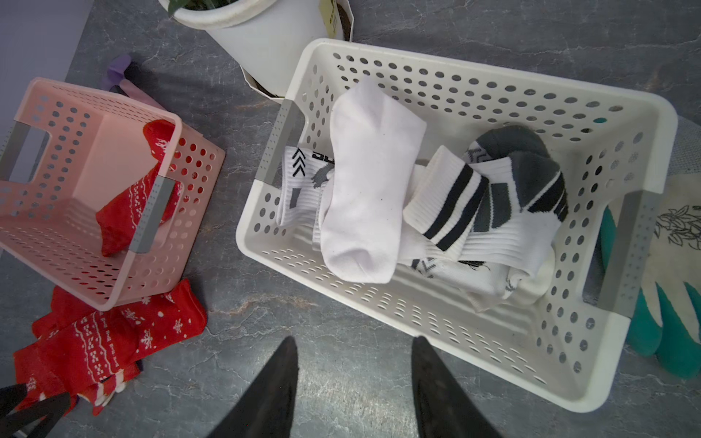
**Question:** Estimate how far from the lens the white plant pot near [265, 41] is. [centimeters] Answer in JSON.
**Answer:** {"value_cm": 22.9}

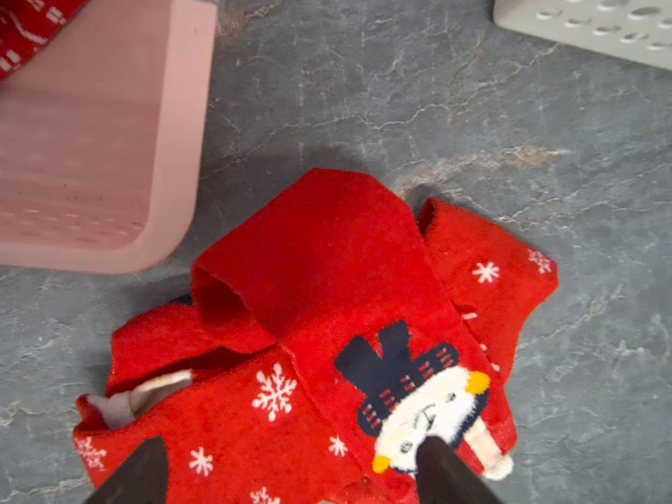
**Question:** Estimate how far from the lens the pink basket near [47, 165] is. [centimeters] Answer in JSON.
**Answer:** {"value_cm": 14.2}

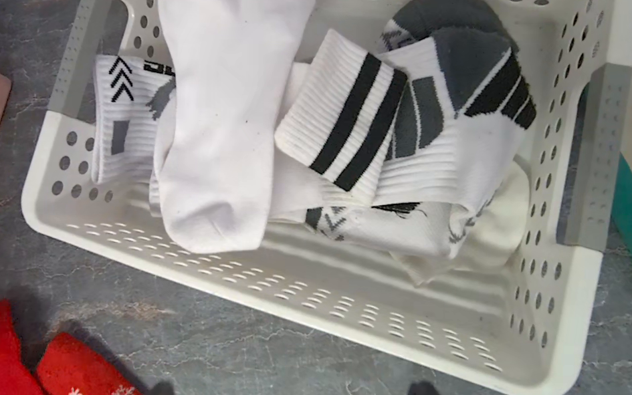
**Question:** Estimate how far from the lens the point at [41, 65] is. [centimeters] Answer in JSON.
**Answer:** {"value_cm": 35.5}

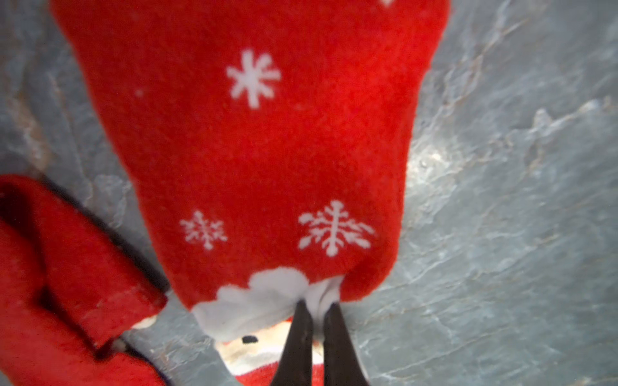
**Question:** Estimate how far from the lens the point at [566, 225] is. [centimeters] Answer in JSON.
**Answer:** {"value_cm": 8.3}

